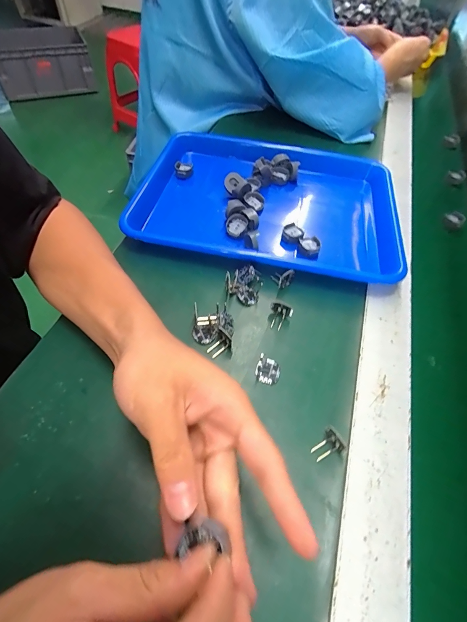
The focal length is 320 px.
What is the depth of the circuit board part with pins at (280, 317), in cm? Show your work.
Edge pixels: (278, 302), (278, 330)
Actual span ≈ 2.9 cm
Span in pixels = 330 - 302 = 28 px
Depth = focal length * actual span / span in pixels = 320 * 2.9 / 28 = 33.1 cm
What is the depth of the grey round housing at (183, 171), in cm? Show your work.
Edge pixels: (174, 170), (193, 170)
Actual span ≈ 2.7 cm
Span in pixels = 193 - 174 = 19 px
Depth = focal length * actual span / span in pixels = 320 * 2.7 / 19 = 45.5 cm
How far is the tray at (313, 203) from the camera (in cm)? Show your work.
Edge pixels: (121, 212), (406, 265)
Actual span ≈ 39.5 cm
Span in pixels = sqrt((406 - 121)^2 + (265 - 212)^2) = 290 px
Depth = focal length * actual span / span in pixels = 320 * 39.5 / 290 = 43.6 cm
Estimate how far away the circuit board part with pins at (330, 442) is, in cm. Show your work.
Edge pixels: (340, 435), (316, 462)
Actual span ≈ 2.9 cm
Span in pixels = sqrt((340 - 316)^2 + (462 - 435)^2) = 36 px
Depth = focal length * actual span / span in pixels = 320 * 2.9 / 36 = 25.8 cm
